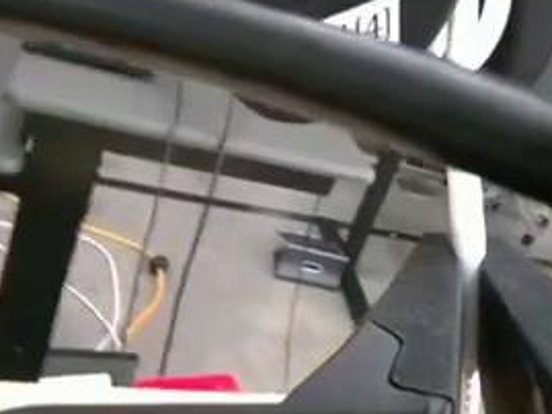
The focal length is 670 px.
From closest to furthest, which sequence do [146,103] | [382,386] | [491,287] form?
1. [382,386]
2. [491,287]
3. [146,103]

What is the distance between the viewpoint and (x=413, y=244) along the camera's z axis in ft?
9.99

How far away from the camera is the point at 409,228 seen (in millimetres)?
3192

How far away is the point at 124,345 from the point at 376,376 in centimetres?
200.2

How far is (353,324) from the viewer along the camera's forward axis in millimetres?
2359

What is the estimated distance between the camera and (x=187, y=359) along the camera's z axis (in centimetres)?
199.1

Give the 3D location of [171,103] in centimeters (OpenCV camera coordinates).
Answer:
(-12.8, -13.3, 87.4)

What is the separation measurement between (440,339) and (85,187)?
835mm

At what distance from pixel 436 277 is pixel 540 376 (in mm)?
24

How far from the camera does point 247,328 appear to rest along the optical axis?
2177 mm

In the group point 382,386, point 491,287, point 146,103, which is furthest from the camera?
point 146,103

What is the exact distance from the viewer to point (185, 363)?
197.2cm

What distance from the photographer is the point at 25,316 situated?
3.089 feet

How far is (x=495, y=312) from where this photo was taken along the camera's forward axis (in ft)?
0.26

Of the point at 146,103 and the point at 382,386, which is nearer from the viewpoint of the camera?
the point at 382,386

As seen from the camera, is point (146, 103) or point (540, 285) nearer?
point (540, 285)

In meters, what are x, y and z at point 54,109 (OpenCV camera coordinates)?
(-0.243, -0.112, 0.795)

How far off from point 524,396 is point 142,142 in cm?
78.1

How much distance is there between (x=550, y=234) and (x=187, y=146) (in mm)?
3253

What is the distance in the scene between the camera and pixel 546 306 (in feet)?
0.24

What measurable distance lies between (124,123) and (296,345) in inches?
58.38

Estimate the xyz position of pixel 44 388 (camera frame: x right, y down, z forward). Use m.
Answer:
(-0.223, 0.178, 0.728)
